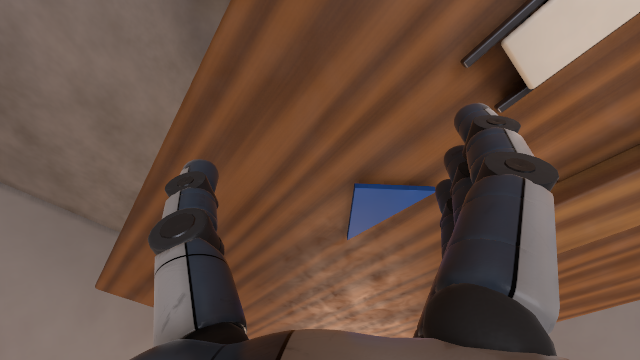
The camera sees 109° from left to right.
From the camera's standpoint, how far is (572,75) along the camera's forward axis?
207mm

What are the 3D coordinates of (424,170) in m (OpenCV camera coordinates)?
(0.124, -0.011, 0.273)

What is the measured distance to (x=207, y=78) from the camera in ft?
0.719

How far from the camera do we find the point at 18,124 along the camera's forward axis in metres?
1.122

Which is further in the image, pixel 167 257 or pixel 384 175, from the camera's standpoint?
pixel 384 175

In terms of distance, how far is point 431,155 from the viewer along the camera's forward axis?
26.0cm

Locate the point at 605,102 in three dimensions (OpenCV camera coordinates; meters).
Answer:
(0.273, -0.074, 0.219)

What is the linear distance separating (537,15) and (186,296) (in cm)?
26.8

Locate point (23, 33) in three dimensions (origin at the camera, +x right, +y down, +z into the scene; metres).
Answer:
(-1.146, -0.566, 0.888)

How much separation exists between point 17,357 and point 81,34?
1449 mm

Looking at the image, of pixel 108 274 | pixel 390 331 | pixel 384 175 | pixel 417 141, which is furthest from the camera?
pixel 390 331

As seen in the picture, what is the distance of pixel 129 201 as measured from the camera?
1.409 metres

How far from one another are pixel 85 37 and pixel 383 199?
1.291 m

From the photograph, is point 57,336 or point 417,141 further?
point 57,336

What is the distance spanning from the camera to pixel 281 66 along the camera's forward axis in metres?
0.211

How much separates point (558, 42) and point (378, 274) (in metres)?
0.365

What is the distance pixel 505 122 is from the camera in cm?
9.0

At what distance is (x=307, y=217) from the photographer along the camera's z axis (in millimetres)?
327

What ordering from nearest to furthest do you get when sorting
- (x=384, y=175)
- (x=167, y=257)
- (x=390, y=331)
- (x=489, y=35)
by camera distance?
(x=167, y=257) → (x=489, y=35) → (x=384, y=175) → (x=390, y=331)

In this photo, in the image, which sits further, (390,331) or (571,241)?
(390,331)

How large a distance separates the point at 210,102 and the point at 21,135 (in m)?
1.680

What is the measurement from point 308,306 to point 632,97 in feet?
1.780

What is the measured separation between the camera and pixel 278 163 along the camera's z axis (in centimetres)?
27.4
